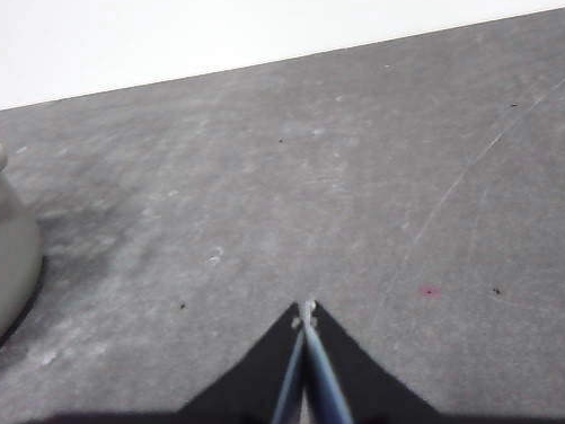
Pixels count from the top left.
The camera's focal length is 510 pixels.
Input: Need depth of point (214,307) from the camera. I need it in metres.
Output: About 0.330 m
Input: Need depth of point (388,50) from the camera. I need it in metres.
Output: About 0.685 m
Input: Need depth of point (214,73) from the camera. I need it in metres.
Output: About 0.790 m
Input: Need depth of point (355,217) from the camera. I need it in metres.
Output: About 0.376 m
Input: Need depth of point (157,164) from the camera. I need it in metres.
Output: About 0.545 m
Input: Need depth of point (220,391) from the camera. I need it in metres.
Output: About 0.084 m
